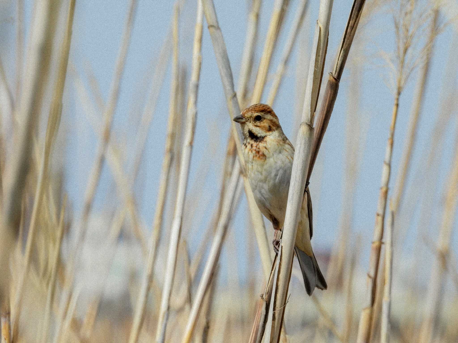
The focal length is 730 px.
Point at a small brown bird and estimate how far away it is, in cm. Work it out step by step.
Pixel: (276, 183)
Opposite edges: (250, 106), (313, 289)
Apparent size = sqrt((313 - 250)^2 + (289 - 106)^2) = 194 px
Actual size ≈ 13.8 cm
Distance = focal length * actual size / apparent size = 730 * 13.8 / 194 = 51.9 cm
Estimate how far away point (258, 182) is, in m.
0.517
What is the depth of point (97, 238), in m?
0.648
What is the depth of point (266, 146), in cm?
52.9
